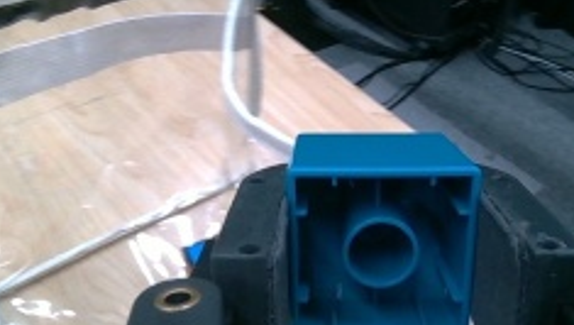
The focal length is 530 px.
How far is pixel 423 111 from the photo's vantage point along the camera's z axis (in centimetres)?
160.9

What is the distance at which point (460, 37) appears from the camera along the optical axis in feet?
5.810

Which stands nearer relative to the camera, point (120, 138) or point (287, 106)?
point (120, 138)

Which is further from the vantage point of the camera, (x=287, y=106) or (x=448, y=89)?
(x=448, y=89)

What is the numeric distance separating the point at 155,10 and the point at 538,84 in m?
1.761

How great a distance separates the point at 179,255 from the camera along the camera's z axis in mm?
391

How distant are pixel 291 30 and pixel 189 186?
4.762 feet

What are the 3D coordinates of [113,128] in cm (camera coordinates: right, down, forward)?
(-15.1, -3.0, 48.2)

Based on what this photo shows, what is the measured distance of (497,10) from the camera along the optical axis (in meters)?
1.688

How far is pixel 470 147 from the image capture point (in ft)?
4.950

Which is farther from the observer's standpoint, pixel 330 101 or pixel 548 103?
pixel 548 103

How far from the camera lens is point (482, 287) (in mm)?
84

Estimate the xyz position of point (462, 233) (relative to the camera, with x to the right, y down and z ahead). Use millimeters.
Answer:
(30, 12, 87)

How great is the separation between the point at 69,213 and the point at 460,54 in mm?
1699

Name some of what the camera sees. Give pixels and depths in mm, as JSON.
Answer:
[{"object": "blue brick", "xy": [382, 235], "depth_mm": 95}]

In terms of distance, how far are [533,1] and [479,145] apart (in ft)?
2.847

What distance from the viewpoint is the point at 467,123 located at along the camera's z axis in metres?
1.588

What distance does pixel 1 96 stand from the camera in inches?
10.49
